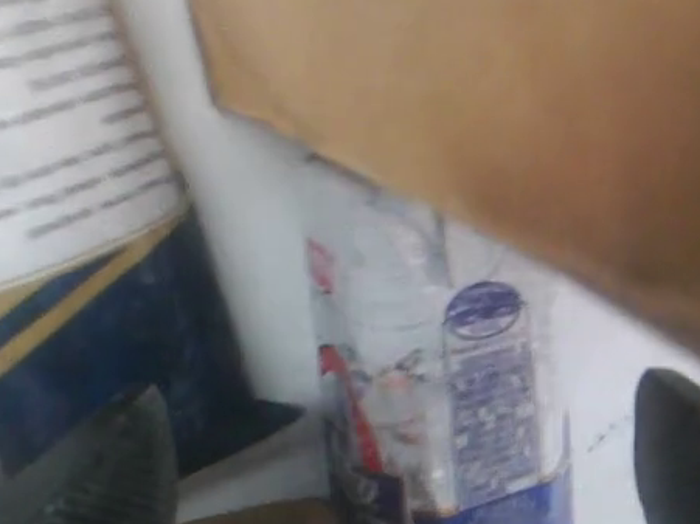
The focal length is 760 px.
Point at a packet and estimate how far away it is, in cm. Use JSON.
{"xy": [447, 436], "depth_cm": 14.5}
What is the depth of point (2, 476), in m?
0.136
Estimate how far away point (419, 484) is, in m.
0.145
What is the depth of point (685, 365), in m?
0.228
